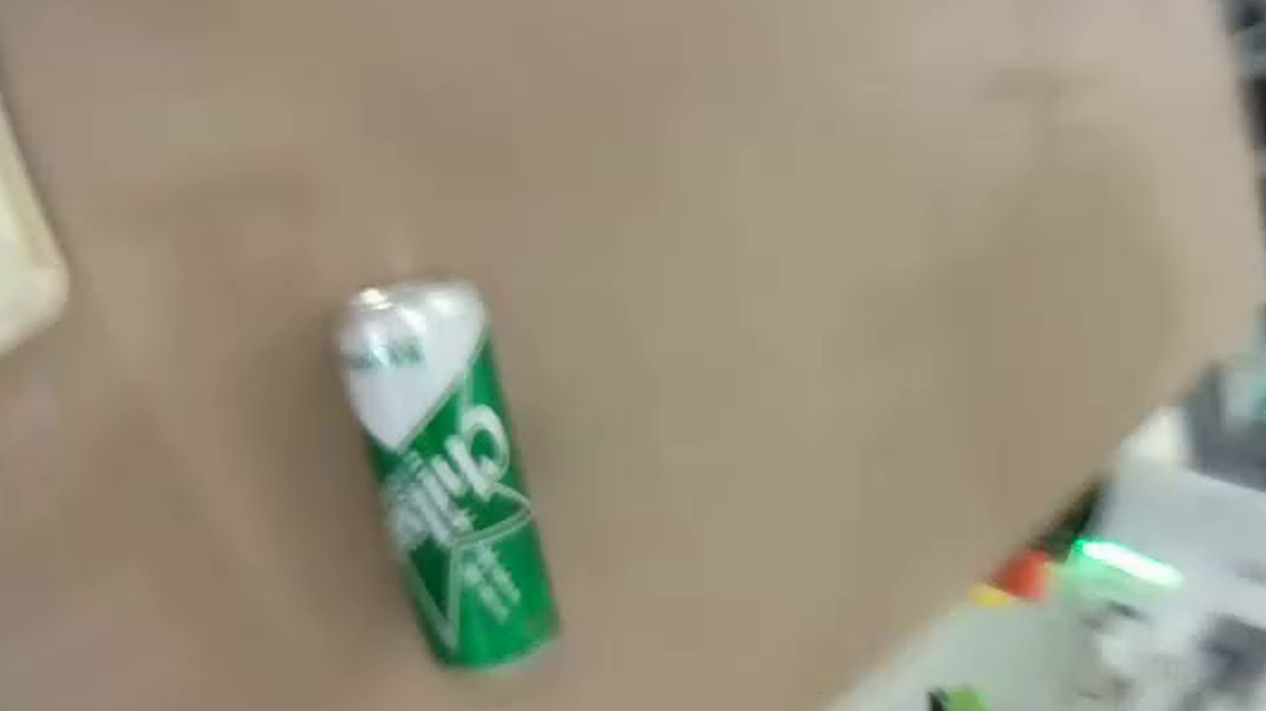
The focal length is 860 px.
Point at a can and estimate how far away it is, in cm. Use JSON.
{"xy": [412, 338], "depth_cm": 26.7}
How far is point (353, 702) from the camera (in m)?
0.32
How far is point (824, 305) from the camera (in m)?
0.41
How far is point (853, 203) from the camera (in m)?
0.41
